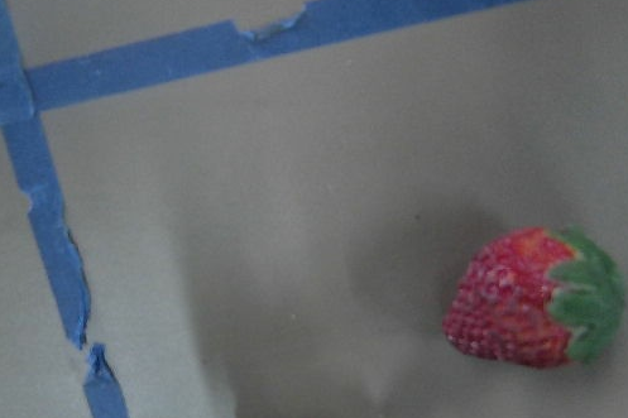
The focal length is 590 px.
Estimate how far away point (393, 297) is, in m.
0.149
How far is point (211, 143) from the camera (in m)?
0.139
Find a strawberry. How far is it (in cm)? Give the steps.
Location: (536, 302)
Opposite edges: (524, 363), (547, 230)
Span in pixels = √((547 - 524)² + (363 - 230)²) = 135 px
Physical span ≈ 2.8 cm
Distance from the camera = focal length × physical span / span in pixels = 590 × 2.8 / 135 = 12.2 cm
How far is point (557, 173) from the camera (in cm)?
14.0
